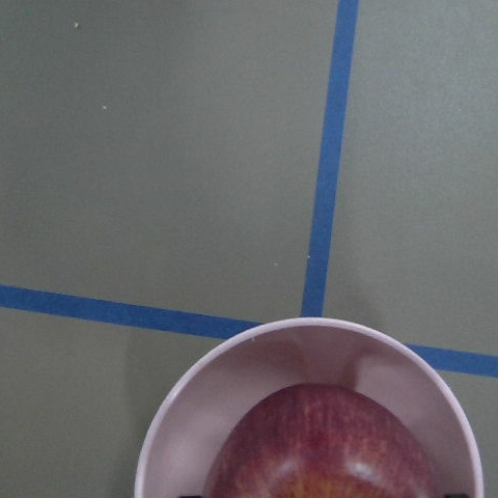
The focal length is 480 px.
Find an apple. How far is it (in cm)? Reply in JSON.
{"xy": [317, 440], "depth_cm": 15.5}
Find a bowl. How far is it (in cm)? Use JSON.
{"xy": [271, 357], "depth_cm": 19.8}
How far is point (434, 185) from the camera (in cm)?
23.3
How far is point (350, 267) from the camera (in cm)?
22.8
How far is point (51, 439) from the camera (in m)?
0.217
